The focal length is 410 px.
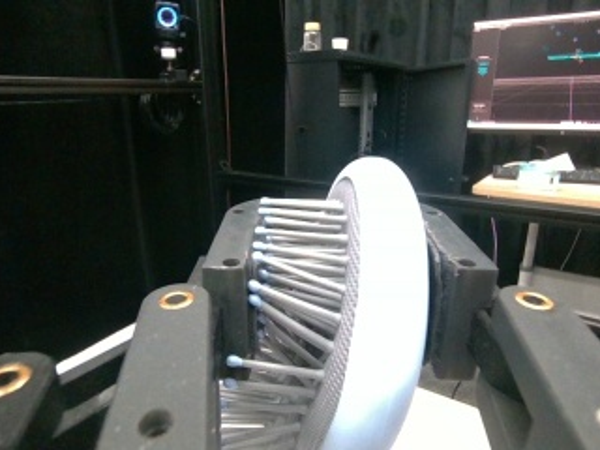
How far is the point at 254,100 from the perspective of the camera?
4.485 ft

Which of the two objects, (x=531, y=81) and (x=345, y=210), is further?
(x=531, y=81)

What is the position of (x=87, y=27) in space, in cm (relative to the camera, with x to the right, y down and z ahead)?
(-58.0, -54.0, 108.8)

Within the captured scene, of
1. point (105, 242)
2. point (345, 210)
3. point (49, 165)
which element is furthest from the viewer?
point (105, 242)

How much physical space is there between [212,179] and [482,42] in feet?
3.326

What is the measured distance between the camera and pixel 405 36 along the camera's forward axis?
6.119 ft

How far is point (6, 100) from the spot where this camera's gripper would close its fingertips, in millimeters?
1133

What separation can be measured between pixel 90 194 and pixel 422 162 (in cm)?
122.1

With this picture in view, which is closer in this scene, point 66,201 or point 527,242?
point 66,201

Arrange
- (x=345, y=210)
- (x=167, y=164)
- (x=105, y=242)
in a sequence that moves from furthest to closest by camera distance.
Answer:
(x=167, y=164), (x=105, y=242), (x=345, y=210)

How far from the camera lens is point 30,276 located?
1069 mm

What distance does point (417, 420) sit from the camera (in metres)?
0.425

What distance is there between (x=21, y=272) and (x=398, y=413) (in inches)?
48.65

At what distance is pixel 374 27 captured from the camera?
192.5 cm

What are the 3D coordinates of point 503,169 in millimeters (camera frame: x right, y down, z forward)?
(641, -175, 1279)

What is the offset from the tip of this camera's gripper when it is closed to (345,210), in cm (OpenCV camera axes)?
(0.4, -0.7, -1.1)

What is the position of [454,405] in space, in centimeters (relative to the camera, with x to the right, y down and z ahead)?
(17.2, 20.1, 44.9)

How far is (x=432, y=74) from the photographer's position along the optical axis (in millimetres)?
1537

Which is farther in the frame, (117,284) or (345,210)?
(117,284)

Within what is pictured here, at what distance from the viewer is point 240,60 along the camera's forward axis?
1.343 m

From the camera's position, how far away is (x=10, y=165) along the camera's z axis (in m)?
0.989

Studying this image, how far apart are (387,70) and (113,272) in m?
1.347

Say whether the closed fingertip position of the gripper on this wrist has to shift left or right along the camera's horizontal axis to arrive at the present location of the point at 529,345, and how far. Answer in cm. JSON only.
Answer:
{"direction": "right", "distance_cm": 2.7}

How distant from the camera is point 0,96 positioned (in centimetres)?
92.4

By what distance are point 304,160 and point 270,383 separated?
4.697 feet

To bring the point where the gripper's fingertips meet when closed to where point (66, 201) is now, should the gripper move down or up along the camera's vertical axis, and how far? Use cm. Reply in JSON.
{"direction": "up", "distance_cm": 6.9}

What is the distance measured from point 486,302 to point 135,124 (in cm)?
134.0
